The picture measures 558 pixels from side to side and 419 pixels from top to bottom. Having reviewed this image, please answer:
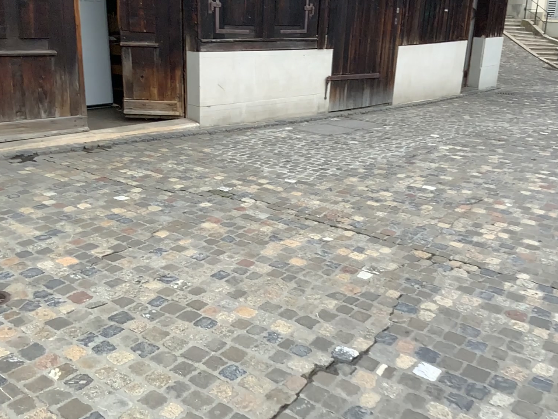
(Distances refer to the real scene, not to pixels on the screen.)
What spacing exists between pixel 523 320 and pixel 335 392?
3.59ft

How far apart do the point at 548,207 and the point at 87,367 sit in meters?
3.58

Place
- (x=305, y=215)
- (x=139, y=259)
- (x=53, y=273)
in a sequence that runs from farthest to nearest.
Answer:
(x=305, y=215)
(x=139, y=259)
(x=53, y=273)

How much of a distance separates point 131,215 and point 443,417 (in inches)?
96.7

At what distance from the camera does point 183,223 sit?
3795 mm

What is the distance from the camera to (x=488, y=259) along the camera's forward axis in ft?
11.3

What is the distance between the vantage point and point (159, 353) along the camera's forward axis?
95.1 inches

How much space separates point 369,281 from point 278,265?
51cm

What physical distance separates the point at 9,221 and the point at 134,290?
1244mm

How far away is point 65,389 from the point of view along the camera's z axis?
2176 millimetres

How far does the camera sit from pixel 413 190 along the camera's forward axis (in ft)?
15.6

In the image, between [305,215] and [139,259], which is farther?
[305,215]

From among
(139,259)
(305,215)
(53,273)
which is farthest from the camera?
(305,215)

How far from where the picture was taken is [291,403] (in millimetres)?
2161

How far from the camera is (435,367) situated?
7.86ft

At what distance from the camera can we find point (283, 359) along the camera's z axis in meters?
2.42

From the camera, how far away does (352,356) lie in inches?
96.5

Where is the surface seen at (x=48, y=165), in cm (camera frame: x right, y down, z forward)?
(-188, -36, 489)

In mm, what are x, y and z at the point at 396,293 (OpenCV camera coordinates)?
(598, 424, 3004)

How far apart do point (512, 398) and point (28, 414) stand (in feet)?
5.72

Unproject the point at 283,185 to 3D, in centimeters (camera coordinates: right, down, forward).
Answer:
(4, -19, 474)

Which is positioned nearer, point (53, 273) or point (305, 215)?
point (53, 273)
